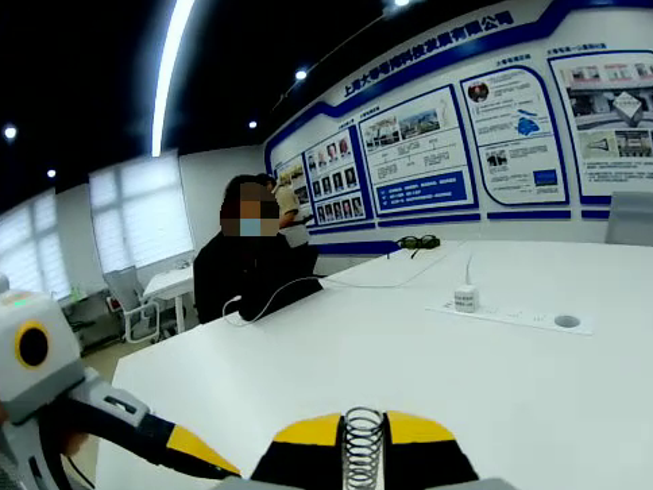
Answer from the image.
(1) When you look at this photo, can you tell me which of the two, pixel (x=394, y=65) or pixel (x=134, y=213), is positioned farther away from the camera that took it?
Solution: I think pixel (x=134, y=213).
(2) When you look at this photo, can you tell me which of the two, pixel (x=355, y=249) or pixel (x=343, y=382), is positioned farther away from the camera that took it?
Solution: I think pixel (x=355, y=249).
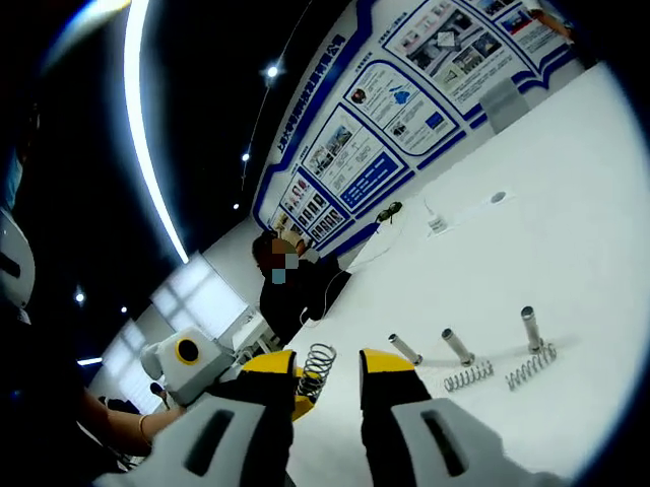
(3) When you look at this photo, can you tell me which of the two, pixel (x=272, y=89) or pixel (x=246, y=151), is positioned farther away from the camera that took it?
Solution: I think pixel (x=246, y=151).
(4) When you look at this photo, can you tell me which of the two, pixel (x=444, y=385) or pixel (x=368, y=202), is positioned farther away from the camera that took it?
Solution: I think pixel (x=368, y=202).
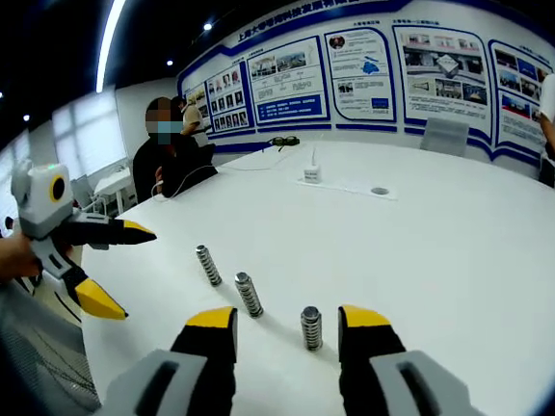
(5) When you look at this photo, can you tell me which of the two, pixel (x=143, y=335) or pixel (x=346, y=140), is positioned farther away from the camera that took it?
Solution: I think pixel (x=346, y=140).
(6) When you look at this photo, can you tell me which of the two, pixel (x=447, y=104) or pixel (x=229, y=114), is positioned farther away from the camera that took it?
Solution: I think pixel (x=229, y=114).
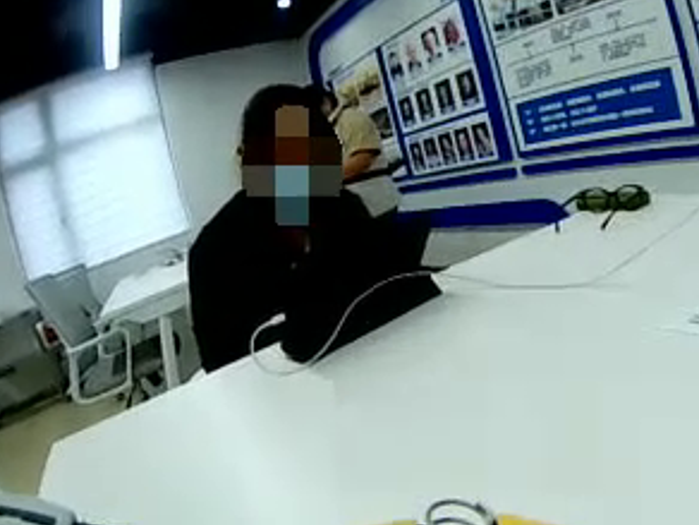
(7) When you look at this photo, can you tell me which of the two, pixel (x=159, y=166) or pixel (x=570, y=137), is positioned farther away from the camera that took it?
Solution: I think pixel (x=159, y=166).
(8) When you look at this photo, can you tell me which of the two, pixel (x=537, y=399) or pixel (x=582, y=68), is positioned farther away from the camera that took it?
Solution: I think pixel (x=582, y=68).
